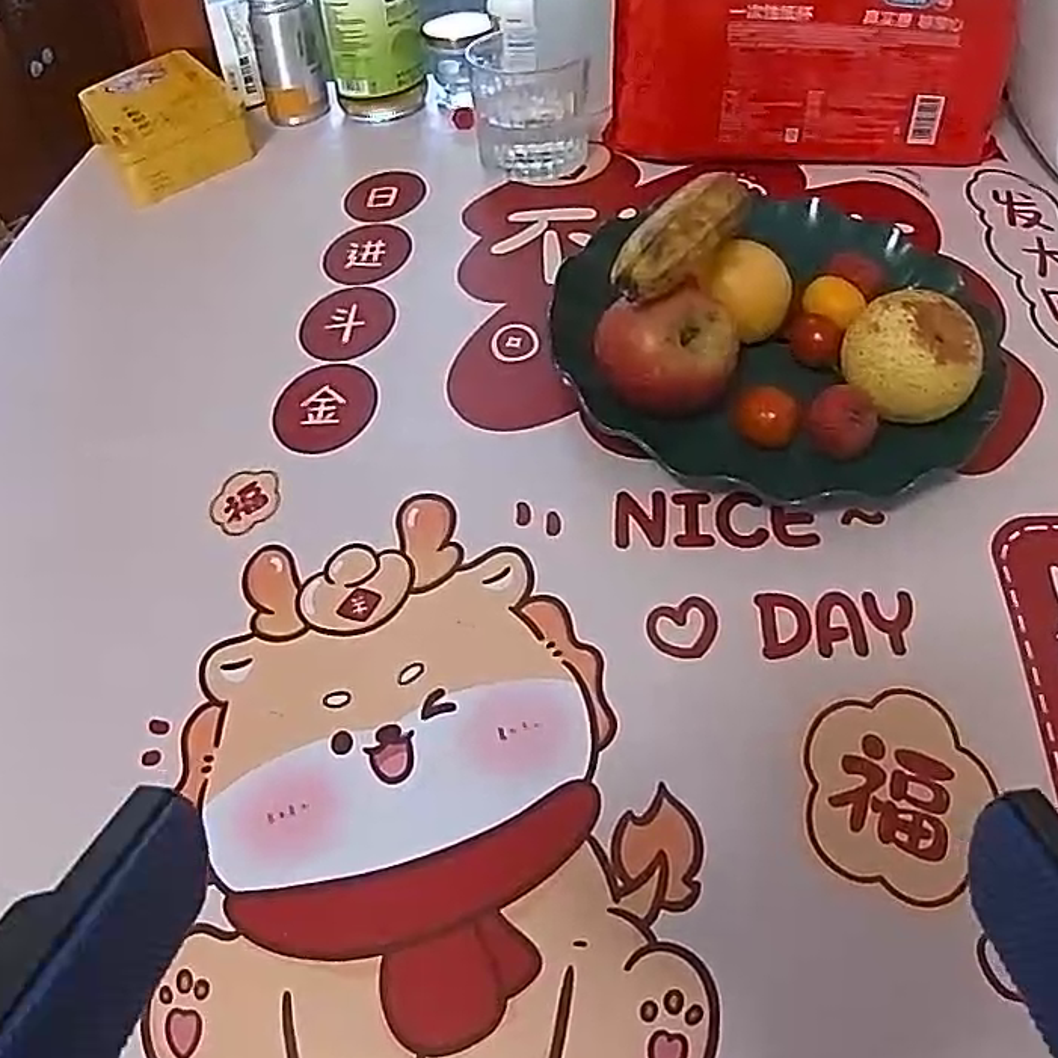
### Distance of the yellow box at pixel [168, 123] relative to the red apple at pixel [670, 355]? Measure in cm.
45.0 cm

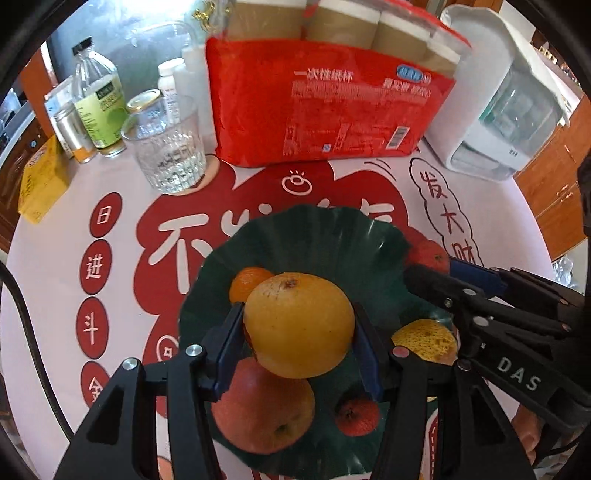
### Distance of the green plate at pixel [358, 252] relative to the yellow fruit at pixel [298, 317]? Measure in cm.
13.0 cm

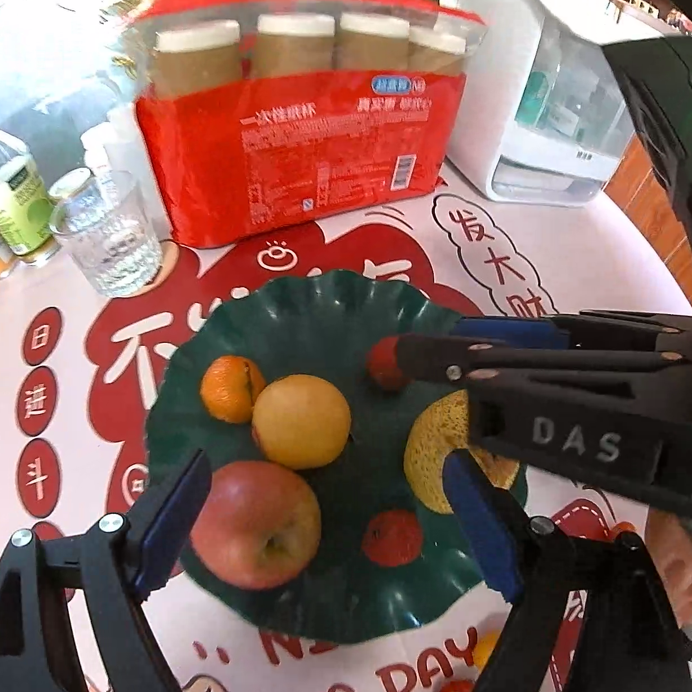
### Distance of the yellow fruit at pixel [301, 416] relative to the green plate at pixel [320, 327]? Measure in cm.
8.8 cm

